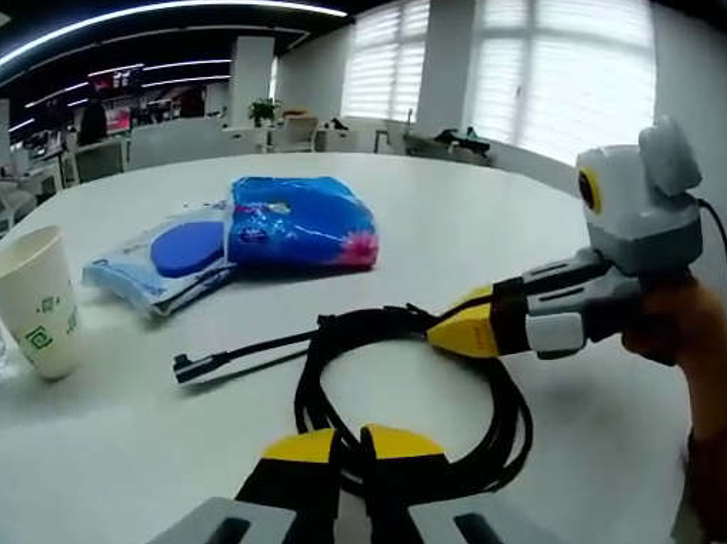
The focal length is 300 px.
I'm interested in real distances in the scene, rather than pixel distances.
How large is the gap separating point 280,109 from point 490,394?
4.01 meters

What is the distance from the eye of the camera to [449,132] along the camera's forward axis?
235.5 cm

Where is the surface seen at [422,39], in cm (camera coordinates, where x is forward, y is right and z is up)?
(277.2, 69.8, 278.4)

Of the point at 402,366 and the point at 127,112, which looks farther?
the point at 127,112

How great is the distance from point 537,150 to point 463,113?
34.83 inches

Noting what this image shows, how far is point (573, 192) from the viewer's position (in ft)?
5.71

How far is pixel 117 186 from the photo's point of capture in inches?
21.52

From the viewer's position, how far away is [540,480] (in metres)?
0.11

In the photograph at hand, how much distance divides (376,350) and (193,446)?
4.88 inches

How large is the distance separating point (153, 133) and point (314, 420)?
1.50 m

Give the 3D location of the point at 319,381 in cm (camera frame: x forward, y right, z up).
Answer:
(15.2, -2.4, -5.8)

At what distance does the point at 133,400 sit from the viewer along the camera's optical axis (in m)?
0.12

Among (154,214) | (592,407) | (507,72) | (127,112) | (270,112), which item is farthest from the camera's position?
(270,112)

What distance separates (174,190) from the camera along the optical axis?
49.3 cm

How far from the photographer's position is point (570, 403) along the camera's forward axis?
0.15 m

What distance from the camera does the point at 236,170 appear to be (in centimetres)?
67.0

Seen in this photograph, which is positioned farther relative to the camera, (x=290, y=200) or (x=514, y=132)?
(x=514, y=132)

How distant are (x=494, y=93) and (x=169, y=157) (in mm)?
2545

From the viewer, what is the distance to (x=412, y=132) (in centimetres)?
315.3

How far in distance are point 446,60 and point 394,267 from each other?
3262 millimetres

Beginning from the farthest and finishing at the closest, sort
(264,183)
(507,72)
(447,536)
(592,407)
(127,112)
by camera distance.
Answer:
(127,112)
(507,72)
(264,183)
(592,407)
(447,536)

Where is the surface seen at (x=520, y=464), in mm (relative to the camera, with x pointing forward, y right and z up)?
(117, 82, -98)

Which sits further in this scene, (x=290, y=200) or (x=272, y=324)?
(x=290, y=200)
